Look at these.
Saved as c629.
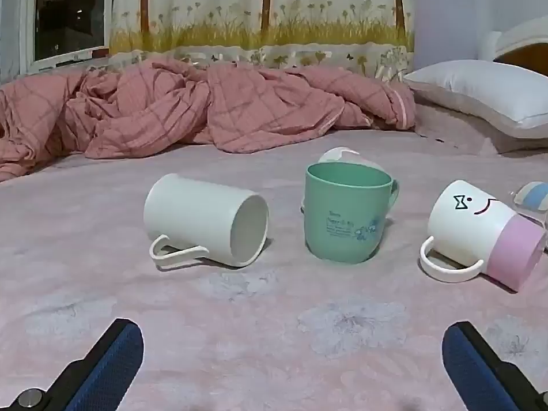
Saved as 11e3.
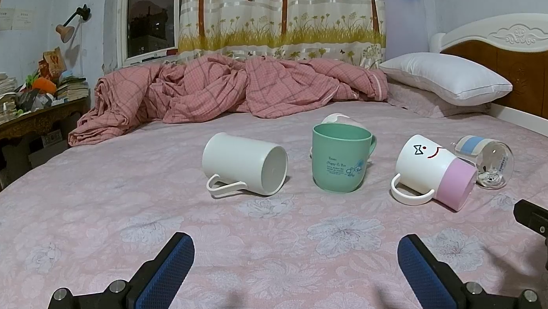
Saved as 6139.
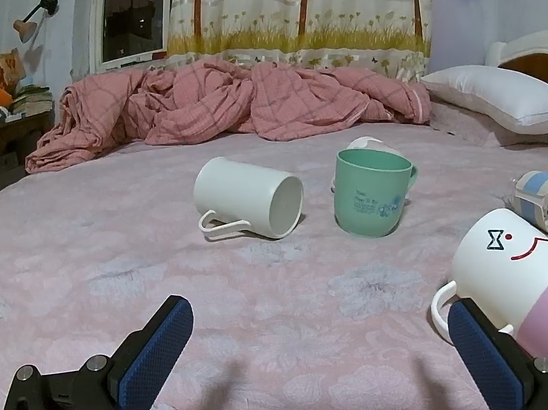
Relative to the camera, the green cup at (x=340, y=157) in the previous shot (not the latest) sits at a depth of 331mm.
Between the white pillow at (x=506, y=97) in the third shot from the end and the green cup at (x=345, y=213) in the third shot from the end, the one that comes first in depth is the green cup.
